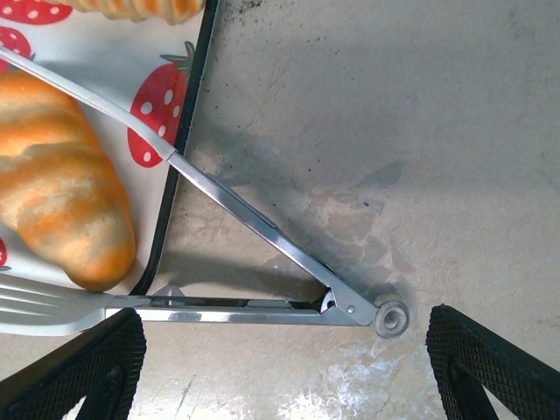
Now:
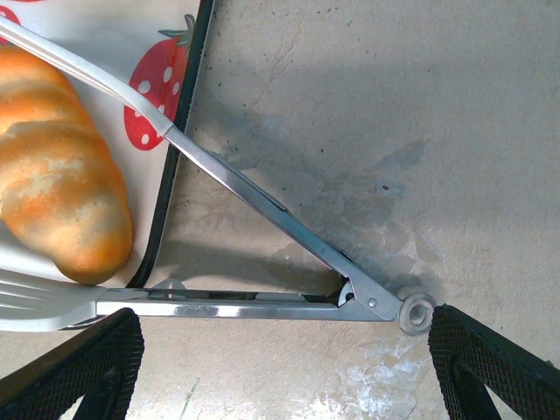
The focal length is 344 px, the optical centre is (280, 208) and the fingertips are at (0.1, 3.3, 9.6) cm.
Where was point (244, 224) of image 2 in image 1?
[237, 236]
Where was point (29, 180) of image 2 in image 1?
[43, 198]
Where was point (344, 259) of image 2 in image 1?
[326, 270]
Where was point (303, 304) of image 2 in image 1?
[289, 310]
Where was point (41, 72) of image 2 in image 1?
[52, 96]
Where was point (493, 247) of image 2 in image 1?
[461, 259]
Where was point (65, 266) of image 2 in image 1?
[75, 275]
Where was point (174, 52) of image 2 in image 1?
[175, 77]
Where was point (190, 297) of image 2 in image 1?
[188, 303]
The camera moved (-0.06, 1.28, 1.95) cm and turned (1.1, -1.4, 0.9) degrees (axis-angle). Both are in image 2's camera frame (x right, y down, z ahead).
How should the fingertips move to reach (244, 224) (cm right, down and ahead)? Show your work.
Same point in image 1: (237, 236)
Lens distortion: small
Without the rotation = (237, 236) rotated by (-1.1, 1.4, -0.9) degrees = (246, 243)
Disparity in y = 243 - 224 = 19 px
Pixels from centre = 243 - 208 = 35 px
Depth = (focal length * move down - pixels from centre * move ahead) / disparity = (344 * 1.28 - 35 * 1.95) / 19 = (440.32 - 68.25) / 19 = 372.07 / 19 = 19.6 cm
Right of the camera = (x - centre x) * depth / focal length = (244 - 280) * 19.6 / 344 = -2.1 cm
Down from the camera = (y - centre y) * depth / focal length = (224 - 208) * 19.6 / 344 = 0.9 cm
Offset = (right, down, depth) - fingertips = (-2.1, 0.9, 19.6) - (0.1, 3.3, 9.6) = (-2.2, -2.4, 10.0) cm
Between the fingers? no
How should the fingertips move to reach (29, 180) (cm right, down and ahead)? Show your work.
Same point in image 1: (43, 198)
Lens distortion: small
Without the rotation = (43, 198) rotated by (-1.1, 1.4, -0.9) degrees = (55, 208)
Disparity in y = 208 - 180 = 28 px
Pixels from centre = 208 - 208 = 0 px
Depth = (focal length * move down - pixels from centre * move ahead) / disparity = (344 * 1.28 - 0 * 1.95) / 28 = (440.32 - 0) / 28 = 440.32 / 28 = 15.7 cm
Right of the camera = (x - centre x) * depth / focal length = (29 - 280) * 15.7 / 344 = -11.5 cm
Down from the camera = (y - centre y) * depth / focal length = (180 - 208) * 15.7 / 344 = -1.3 cm
Offset = (right, down, depth) - fingertips = (-11.5, -1.3, 15.7) - (0.1, 3.3, 9.6) = (-11.6, -4.6, 6.1) cm
Between the fingers? no
